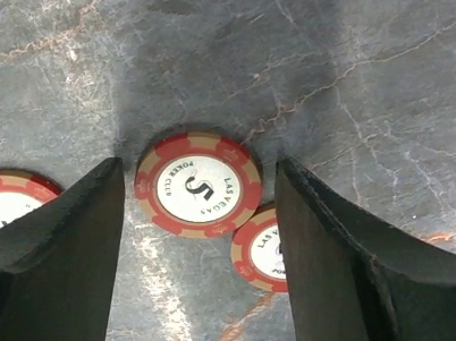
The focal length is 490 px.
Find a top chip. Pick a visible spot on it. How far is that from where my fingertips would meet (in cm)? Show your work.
Where the fingertips would meet: pixel (198, 166), depth ≈ 15.0 cm
Top chip: pixel (197, 188), depth ≈ 15.3 cm
Ahead = object depth - fingertip depth = 15.3 - 15.0 = 0.3 cm
Right of the fingertips ≈ 0.0 cm
Down from the fingertips ≈ 0.7 cm
Straight-line distance = √(ahead² + right² + down²) = √(0.3² + 0.0² + 0.7²) = 0.8 cm
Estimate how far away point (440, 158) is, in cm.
14.9
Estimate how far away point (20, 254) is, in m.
0.077
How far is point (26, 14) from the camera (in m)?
0.130
